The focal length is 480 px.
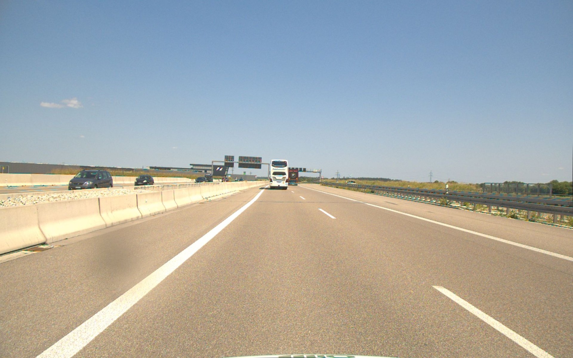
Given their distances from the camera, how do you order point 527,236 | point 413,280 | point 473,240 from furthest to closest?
point 527,236, point 473,240, point 413,280

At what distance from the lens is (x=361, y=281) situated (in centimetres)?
733

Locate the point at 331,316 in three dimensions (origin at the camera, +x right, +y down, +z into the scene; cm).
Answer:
(45, 151, 546)

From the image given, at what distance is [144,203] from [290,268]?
37.8 feet

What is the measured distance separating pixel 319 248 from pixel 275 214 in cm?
1006

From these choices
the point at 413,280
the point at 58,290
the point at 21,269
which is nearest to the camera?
the point at 58,290

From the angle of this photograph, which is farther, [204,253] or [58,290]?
[204,253]

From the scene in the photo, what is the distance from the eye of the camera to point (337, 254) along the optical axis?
1003 centimetres

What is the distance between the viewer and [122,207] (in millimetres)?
16030

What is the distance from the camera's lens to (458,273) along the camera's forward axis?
816 cm

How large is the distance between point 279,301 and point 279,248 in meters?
4.63

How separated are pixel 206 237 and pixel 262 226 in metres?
3.15

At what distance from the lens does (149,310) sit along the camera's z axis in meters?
5.63

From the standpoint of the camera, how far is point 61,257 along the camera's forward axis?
29.7ft

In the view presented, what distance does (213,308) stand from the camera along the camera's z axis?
5.80m

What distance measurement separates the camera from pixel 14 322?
508 cm

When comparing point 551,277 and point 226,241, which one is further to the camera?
point 226,241

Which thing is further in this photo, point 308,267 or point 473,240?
point 473,240

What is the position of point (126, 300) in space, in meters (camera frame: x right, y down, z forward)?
(-2.09, 1.49, 6.09)

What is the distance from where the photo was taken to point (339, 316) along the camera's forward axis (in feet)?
18.0

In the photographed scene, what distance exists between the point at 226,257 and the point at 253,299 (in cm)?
346

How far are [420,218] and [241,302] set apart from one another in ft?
49.0

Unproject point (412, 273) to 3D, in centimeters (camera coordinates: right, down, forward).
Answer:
(202, 155, 801)
